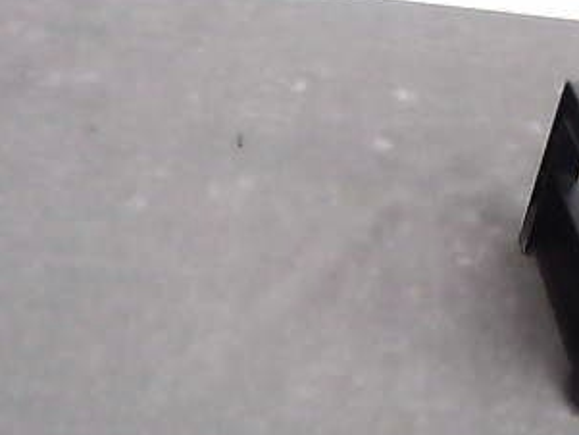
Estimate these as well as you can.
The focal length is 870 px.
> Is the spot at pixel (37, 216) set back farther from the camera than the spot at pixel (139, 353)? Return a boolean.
True
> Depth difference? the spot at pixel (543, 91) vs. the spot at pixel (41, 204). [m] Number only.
0.179
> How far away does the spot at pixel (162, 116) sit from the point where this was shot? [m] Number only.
0.496
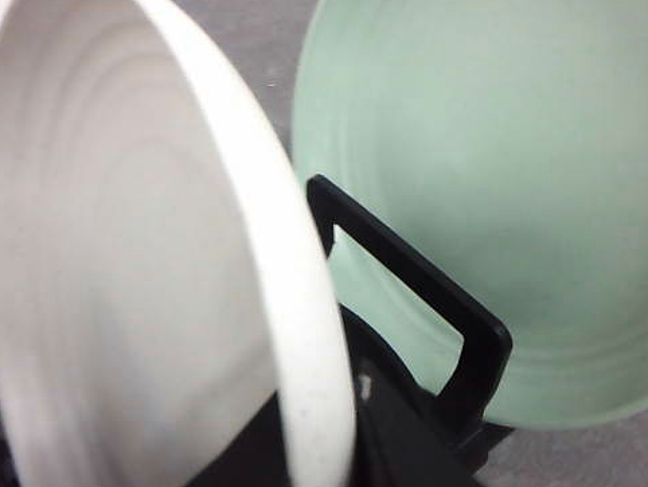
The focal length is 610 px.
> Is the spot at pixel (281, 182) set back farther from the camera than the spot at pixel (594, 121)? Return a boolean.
False
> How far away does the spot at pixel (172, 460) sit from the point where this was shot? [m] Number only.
0.185
